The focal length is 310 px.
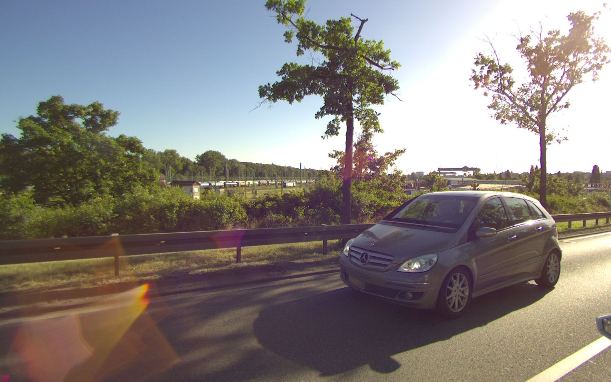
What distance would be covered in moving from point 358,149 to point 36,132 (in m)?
12.8

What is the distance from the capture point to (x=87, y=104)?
1408cm

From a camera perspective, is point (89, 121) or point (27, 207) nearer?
point (27, 207)

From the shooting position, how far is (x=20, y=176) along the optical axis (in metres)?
12.1

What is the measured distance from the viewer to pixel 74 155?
472 inches

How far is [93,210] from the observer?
819 centimetres

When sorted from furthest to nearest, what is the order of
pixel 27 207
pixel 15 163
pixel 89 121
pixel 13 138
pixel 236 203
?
pixel 89 121, pixel 13 138, pixel 15 163, pixel 236 203, pixel 27 207

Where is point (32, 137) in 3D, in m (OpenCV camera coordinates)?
(-9.59, -1.89, 10.91)

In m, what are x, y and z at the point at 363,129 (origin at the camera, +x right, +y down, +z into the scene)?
(3.02, -3.30, 16.97)

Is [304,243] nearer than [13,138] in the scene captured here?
Yes

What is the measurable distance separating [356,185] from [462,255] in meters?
9.73

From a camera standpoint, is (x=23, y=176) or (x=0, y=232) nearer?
(x=0, y=232)

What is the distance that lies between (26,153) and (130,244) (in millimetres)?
10643

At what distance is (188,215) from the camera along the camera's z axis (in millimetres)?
9455

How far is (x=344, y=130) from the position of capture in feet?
26.5

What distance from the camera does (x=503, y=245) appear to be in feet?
15.0

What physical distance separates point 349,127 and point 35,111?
1288cm

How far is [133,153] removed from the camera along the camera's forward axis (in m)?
13.5

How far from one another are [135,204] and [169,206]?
0.91 meters

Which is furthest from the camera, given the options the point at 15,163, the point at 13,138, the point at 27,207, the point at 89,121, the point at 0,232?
the point at 89,121

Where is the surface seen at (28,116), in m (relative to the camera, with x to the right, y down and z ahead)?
(-10.83, -2.88, 12.14)

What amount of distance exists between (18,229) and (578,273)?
39.4 feet

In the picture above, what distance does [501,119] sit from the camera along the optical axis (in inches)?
629
